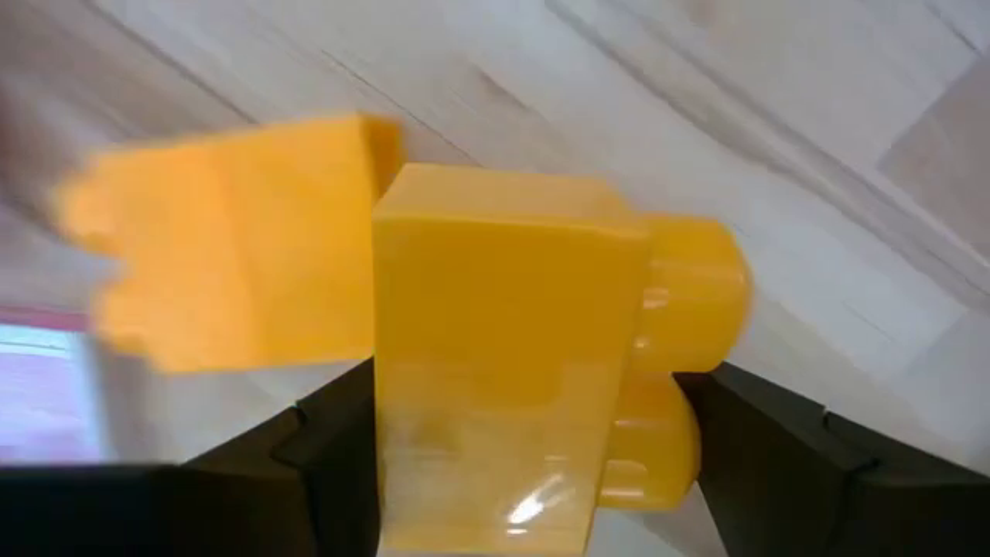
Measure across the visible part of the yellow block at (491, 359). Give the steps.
Actual size ≈ 3.6 cm
Endpoints: (376, 356), (625, 364)
Size in the image = √((625 - 376)² + (364 - 356)²) = 249 px
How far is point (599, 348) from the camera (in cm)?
7.3
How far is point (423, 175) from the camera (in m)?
0.09
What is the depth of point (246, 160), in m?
0.13
